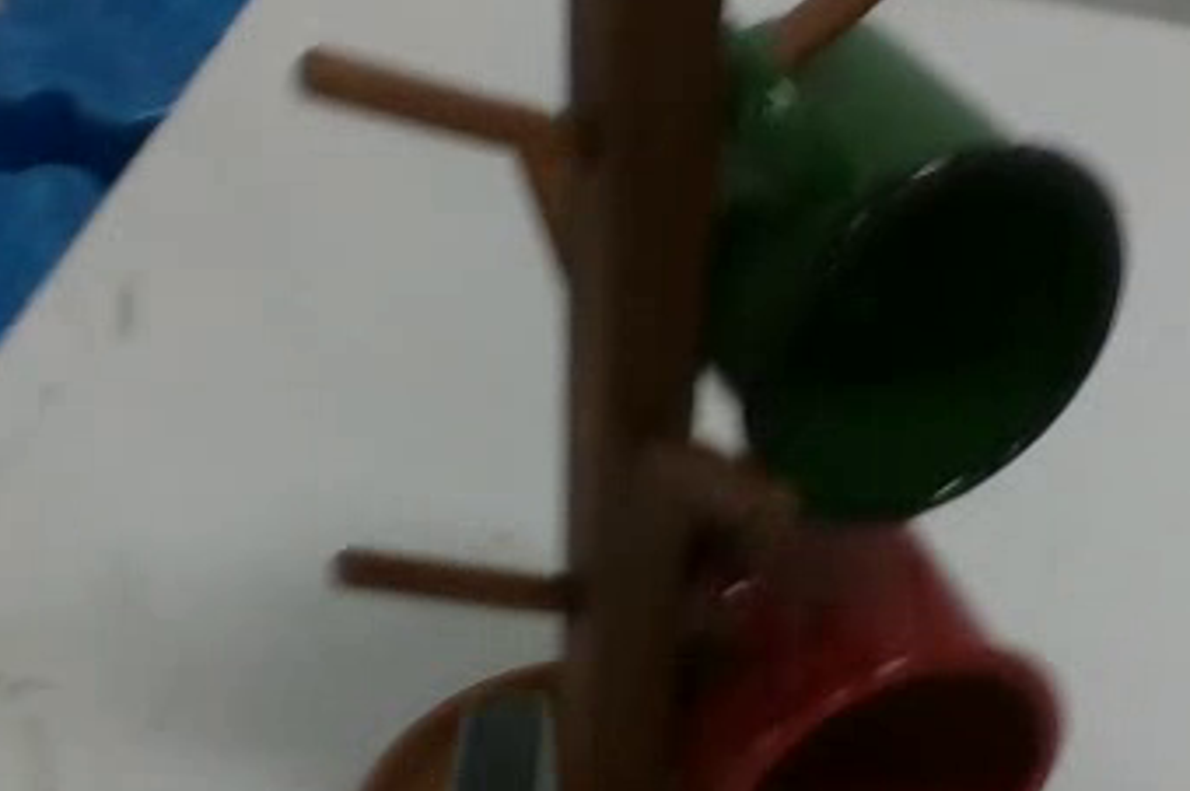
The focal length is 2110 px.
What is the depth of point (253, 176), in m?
0.796
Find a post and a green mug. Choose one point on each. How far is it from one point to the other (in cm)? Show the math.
Post: pixel (642, 425), depth: about 43.6 cm
Green mug: pixel (911, 285), depth: about 45.5 cm
Difference in the image plane: about 6.6 cm
Depth difference = 45.5 - 43.6 = 1.9 cm
Straight-line distance = sqrt(difference in the image plane^2 + depth difference^2) = sqrt(6.6^2 + 1.9^2) = 6.9 cm
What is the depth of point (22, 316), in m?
0.743
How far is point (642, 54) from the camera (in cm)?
37.0
